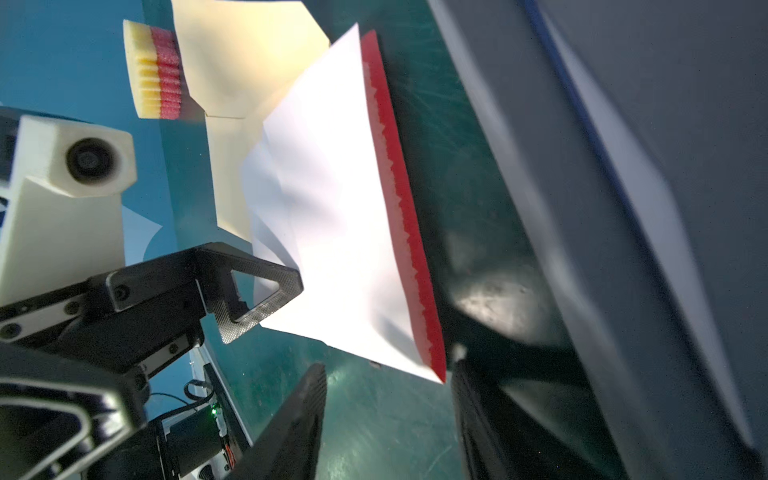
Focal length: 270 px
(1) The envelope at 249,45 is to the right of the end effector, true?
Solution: no
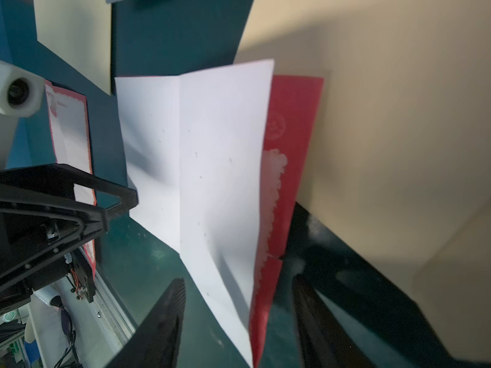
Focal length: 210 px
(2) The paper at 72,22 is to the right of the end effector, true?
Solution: no
